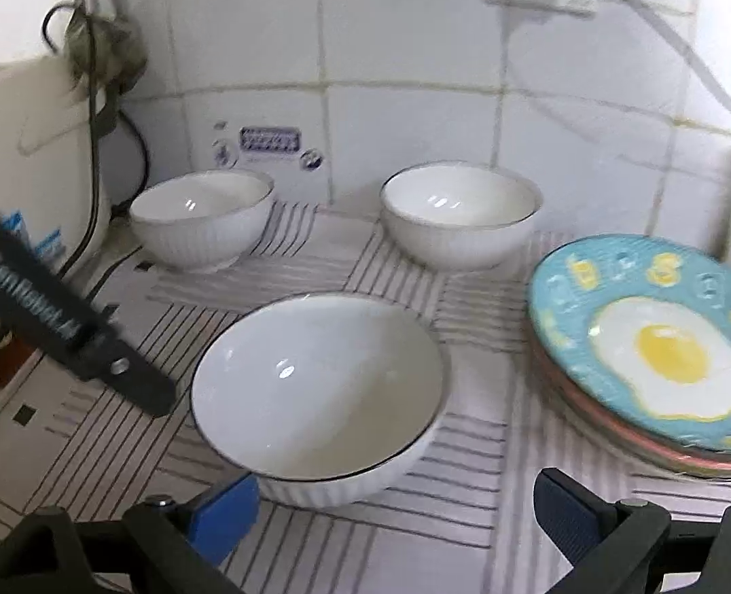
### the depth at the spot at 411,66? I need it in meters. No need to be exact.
Depth: 0.40 m.

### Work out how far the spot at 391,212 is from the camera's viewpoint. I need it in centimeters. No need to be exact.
The camera is 36 cm from the spot at 391,212.

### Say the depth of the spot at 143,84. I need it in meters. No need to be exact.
Its depth is about 0.47 m.

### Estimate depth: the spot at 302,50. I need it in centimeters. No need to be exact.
The spot at 302,50 sits about 41 cm away.

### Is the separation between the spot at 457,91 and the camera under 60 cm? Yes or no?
yes

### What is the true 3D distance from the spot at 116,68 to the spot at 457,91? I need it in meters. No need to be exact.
Roughly 0.31 m.

